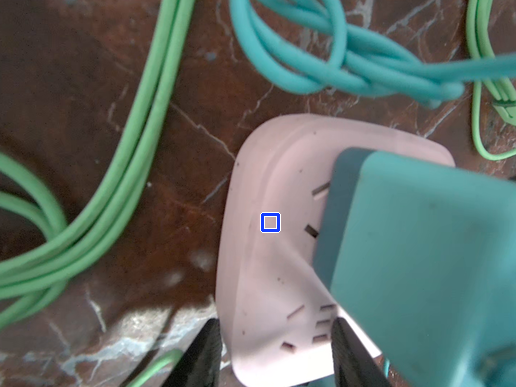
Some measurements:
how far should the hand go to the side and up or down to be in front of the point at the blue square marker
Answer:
Approximately 0.0 inches to the left and 1.9 inches up.
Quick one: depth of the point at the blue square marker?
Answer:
2.9 inches from the camera.
